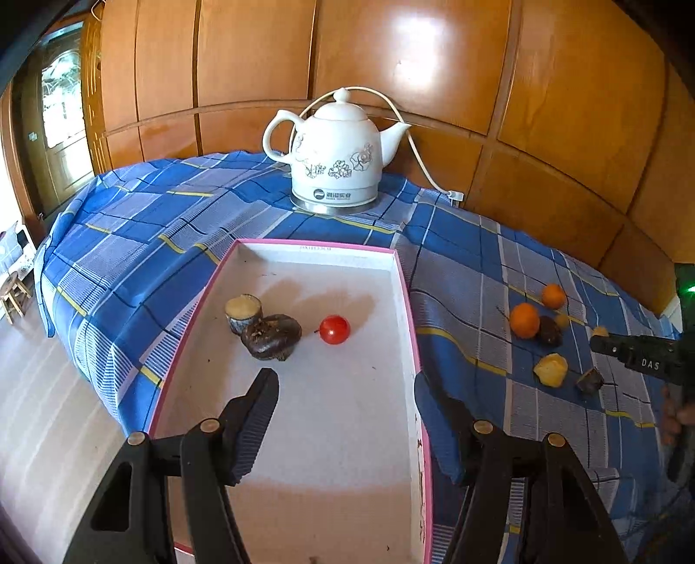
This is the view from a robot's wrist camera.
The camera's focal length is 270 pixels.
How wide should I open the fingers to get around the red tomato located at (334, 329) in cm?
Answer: 2.6 cm.
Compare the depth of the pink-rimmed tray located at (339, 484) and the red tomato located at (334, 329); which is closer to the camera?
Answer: The pink-rimmed tray.
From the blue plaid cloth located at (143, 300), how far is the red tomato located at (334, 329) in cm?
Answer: 20.0 cm.
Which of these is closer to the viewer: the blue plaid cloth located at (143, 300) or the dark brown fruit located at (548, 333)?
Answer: The blue plaid cloth.
